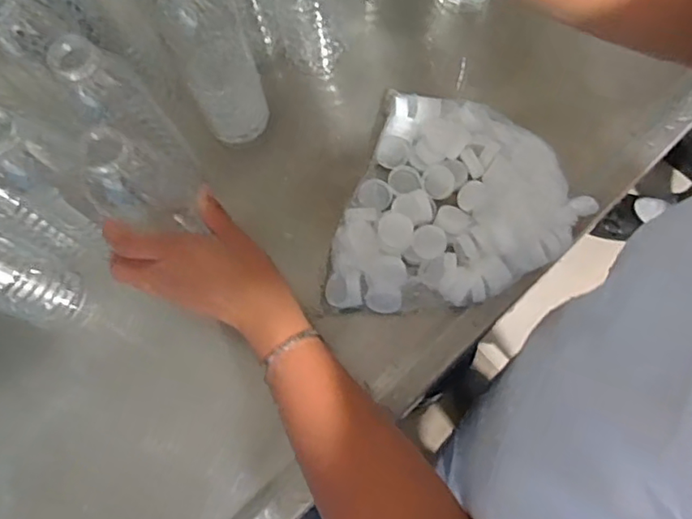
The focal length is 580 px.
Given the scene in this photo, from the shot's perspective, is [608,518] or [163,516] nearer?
[608,518]

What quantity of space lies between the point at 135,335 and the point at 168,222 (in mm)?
138

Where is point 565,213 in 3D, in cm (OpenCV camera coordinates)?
(19.0, -4.0, 49.7)

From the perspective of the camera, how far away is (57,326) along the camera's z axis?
0.556m

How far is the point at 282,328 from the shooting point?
42.9 centimetres

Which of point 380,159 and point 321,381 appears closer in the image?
point 321,381

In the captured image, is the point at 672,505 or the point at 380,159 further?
the point at 380,159

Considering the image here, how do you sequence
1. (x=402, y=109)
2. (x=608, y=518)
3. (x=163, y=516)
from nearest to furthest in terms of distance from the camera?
(x=608, y=518)
(x=163, y=516)
(x=402, y=109)

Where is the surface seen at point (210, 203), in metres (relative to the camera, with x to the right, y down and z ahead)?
(-0.111, -0.046, 0.485)

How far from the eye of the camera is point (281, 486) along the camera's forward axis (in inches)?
19.40

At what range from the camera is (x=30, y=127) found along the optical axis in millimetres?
414

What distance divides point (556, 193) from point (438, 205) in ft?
0.358

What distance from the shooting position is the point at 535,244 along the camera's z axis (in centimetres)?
49.7

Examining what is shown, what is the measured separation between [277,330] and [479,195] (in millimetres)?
232

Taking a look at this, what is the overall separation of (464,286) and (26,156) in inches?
13.66

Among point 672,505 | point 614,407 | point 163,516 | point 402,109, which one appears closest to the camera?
point 672,505

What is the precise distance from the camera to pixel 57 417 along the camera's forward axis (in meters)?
0.544

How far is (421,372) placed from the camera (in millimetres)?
510

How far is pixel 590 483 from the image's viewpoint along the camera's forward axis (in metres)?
0.229

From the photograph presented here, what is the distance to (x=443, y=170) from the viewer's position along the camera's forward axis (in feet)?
1.818

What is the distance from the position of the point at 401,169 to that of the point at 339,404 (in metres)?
0.261

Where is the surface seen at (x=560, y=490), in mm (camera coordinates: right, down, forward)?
(93, 99, 247)

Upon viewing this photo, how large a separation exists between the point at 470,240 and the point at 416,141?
115 millimetres
